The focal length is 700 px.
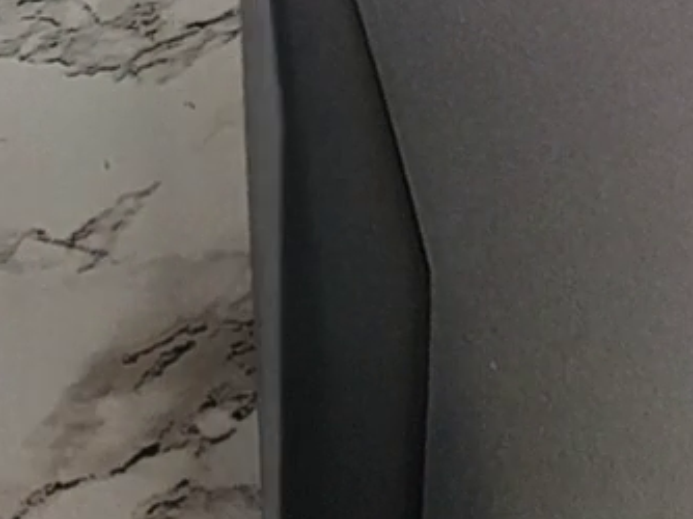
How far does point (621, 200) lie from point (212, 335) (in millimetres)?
73

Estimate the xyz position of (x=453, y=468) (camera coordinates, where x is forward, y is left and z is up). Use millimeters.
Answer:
(108, -17, -33)

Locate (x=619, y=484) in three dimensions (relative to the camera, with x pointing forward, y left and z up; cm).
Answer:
(10.5, -4.5, -3.6)

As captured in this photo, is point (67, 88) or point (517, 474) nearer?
point (517, 474)

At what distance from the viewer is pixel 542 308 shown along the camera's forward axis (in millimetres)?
113

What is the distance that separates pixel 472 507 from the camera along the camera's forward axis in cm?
10.6

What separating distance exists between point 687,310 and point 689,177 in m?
0.02

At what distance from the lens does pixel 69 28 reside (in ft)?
0.44

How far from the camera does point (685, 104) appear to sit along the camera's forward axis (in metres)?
0.12

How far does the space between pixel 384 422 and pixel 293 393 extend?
0.02m

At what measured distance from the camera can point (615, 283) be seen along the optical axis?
11.3cm

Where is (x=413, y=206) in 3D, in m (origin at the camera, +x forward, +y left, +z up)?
(0.120, -0.012, 0.009)

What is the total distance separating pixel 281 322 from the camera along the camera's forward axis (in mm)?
114

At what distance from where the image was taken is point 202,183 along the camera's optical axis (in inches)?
4.75

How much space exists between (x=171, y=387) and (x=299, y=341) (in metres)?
0.02

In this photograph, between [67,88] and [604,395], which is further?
[67,88]

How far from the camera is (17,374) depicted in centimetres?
11.5

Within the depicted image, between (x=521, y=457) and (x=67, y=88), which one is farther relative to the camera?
(x=67, y=88)

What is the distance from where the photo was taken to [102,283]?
4.64 inches

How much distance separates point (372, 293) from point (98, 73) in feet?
0.23

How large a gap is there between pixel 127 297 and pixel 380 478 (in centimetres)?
5.2
